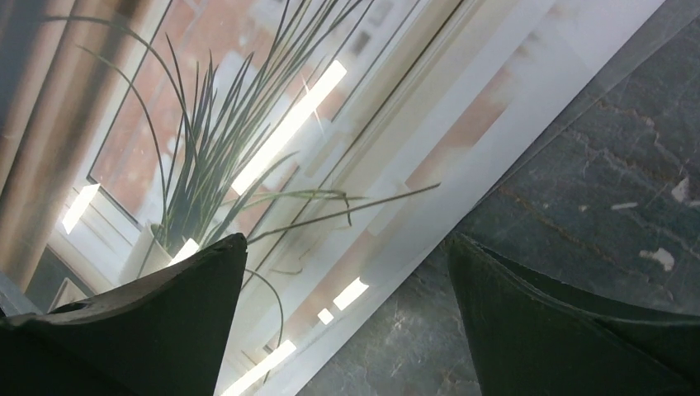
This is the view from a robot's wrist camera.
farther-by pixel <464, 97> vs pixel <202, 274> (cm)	4
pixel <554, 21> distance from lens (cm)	13
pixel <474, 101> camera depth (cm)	14
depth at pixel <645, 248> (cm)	13
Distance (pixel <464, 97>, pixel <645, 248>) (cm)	9
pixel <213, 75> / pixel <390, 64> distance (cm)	8
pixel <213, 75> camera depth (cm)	17
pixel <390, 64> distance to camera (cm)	15
